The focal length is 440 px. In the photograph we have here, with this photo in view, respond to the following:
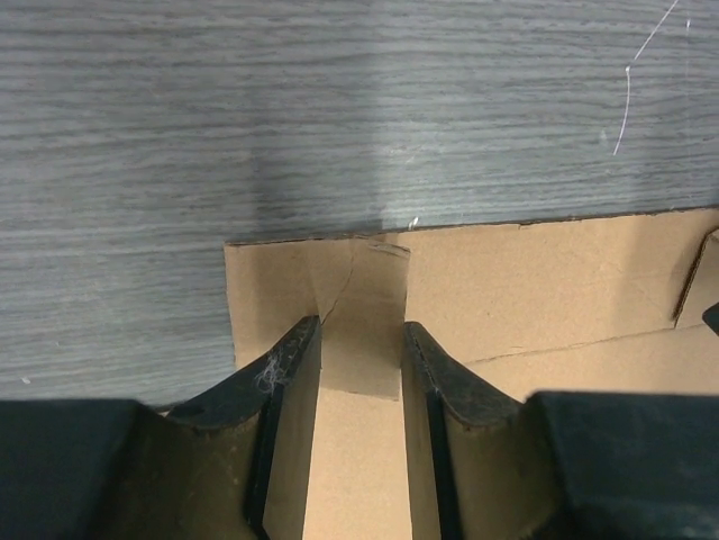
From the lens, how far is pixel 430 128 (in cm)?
13.5

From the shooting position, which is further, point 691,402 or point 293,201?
point 293,201

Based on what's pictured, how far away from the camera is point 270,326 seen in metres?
0.15

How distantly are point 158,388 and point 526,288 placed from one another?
0.14 m

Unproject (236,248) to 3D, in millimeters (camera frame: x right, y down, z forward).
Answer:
(-38, -7, 136)

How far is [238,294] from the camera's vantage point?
143 mm

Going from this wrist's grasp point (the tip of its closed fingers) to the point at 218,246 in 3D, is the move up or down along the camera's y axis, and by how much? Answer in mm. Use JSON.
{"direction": "up", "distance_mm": 25}

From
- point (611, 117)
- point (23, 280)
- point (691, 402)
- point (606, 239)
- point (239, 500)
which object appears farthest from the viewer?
point (606, 239)

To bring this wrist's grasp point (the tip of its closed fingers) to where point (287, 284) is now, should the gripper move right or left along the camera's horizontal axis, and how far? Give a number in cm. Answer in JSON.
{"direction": "left", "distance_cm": 2.2}

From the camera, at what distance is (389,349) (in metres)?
0.16

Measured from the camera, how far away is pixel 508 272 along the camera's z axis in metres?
0.17

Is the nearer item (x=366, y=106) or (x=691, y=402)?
(x=691, y=402)

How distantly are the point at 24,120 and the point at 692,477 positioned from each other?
5.53 inches

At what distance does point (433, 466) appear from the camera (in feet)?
0.26

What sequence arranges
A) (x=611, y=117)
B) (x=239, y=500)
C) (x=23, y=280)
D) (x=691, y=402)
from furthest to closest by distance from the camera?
1. (x=611, y=117)
2. (x=23, y=280)
3. (x=239, y=500)
4. (x=691, y=402)

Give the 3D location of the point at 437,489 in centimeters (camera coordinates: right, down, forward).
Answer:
(1.3, 3.7, 7.5)

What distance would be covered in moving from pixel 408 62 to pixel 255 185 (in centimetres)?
5.6

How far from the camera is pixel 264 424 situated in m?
0.08

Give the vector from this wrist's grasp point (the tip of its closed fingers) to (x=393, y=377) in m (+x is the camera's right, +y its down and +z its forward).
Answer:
(0.015, 0.023, 0.017)

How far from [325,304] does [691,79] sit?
5.90 inches

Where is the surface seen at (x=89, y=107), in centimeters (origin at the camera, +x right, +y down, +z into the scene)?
(-6.8, -4.1, 10.9)

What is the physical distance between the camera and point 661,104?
0.15 m

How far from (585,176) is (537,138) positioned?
0.089 ft

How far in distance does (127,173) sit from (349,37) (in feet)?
0.23

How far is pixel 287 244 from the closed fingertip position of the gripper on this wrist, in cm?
3.4

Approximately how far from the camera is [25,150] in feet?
0.36
